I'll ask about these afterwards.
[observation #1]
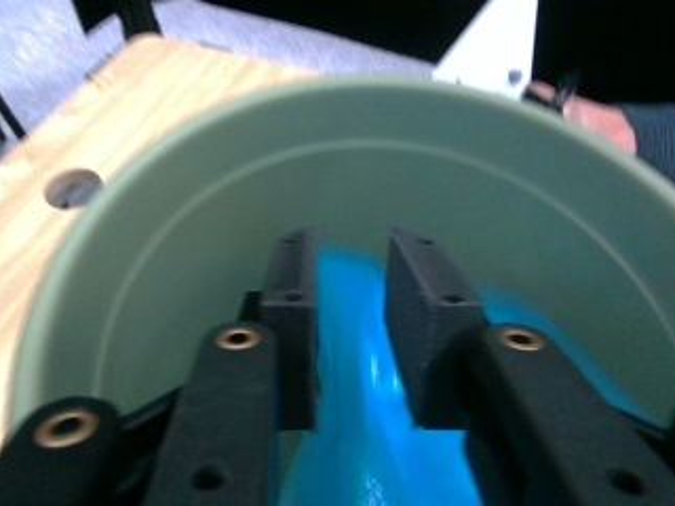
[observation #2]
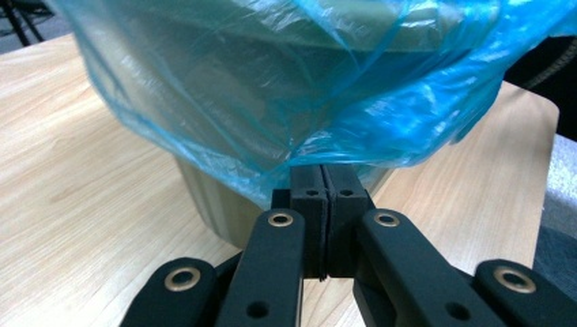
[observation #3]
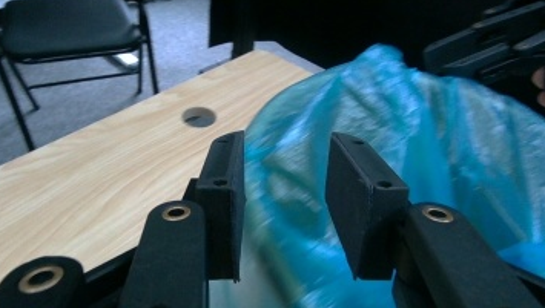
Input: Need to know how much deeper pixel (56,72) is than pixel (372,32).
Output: around 209 mm
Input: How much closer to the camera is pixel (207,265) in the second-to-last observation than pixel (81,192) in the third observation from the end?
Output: 340 mm
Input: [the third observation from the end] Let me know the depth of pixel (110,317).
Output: around 153 mm
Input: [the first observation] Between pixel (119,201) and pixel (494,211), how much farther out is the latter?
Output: around 64 mm
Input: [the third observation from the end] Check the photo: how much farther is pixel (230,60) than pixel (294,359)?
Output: around 449 mm
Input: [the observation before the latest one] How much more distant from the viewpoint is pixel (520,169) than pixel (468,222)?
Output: around 52 mm
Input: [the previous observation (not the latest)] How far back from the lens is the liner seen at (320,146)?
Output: around 108 mm
